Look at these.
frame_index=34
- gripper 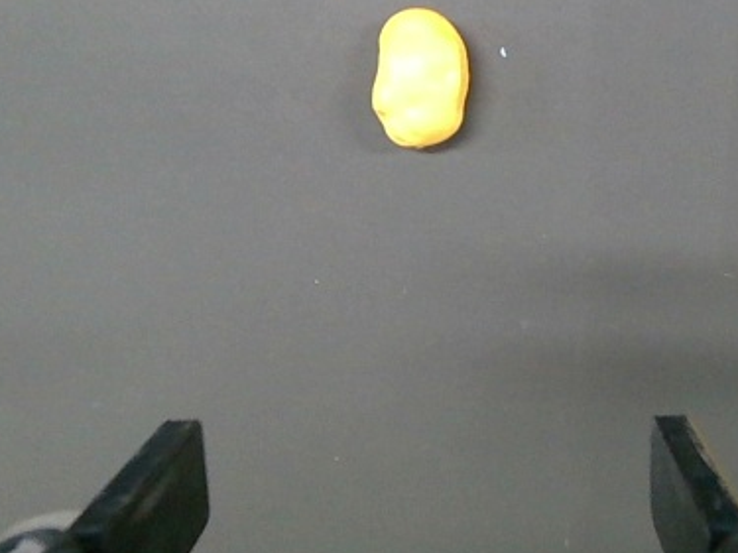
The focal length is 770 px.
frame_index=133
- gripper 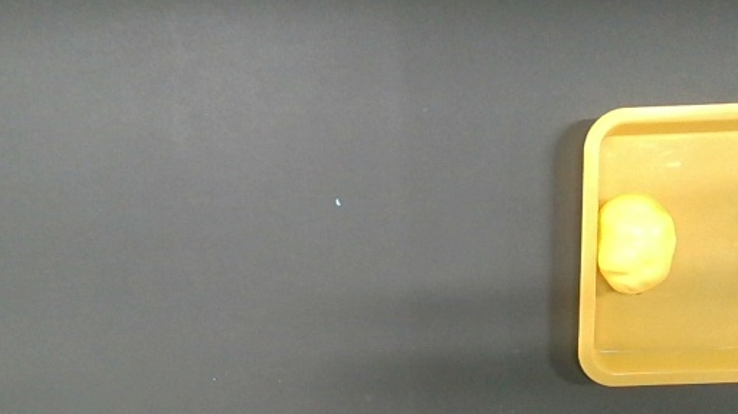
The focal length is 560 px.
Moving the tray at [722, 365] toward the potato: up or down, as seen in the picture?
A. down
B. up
B
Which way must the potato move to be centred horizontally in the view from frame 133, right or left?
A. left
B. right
A
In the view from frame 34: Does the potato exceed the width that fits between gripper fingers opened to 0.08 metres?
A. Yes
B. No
B
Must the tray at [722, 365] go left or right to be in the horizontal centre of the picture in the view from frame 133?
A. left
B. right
A
